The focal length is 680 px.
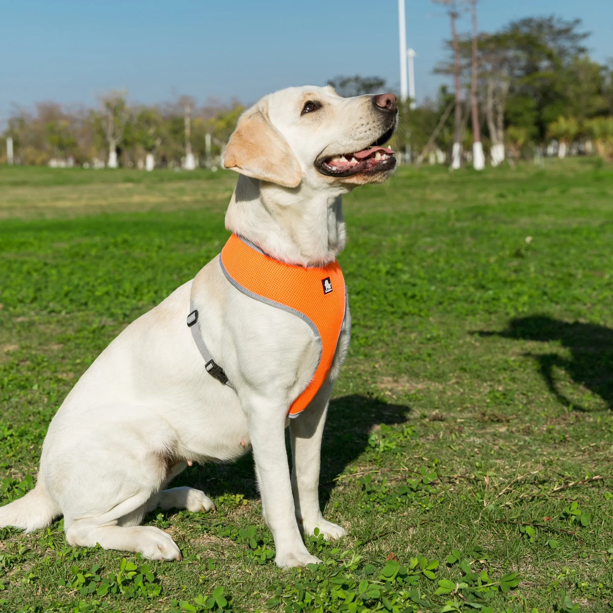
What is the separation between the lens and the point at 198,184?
1501 inches

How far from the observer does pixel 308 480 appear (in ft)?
12.1

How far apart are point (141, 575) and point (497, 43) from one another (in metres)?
61.4

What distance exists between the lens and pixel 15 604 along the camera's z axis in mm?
3062

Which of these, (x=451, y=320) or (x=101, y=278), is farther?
(x=101, y=278)

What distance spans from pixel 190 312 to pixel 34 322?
225 inches

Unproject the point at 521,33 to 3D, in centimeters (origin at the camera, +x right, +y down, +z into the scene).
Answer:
(2048, -2592, 6475)

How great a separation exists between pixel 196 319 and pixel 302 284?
1.95 ft

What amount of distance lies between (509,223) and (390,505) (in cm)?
1316

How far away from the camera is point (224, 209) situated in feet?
76.0

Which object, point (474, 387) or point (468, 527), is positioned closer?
point (468, 527)

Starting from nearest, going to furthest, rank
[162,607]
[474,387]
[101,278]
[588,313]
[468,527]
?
[162,607] → [468,527] → [474,387] → [588,313] → [101,278]

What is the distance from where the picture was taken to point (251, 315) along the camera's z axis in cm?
320

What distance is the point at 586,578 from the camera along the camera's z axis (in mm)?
3102

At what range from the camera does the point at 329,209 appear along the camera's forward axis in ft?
11.0

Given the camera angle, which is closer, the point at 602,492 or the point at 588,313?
the point at 602,492

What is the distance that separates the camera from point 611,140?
129 ft

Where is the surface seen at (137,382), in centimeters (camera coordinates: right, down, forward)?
(-88, 39, 353)

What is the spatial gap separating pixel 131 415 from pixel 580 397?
394 cm

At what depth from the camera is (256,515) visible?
13.0 feet

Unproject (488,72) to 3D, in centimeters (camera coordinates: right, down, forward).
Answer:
(1466, -1882, 5484)

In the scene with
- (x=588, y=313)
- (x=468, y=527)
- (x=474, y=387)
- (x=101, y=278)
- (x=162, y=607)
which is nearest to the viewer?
(x=162, y=607)

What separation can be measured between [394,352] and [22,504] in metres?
4.22
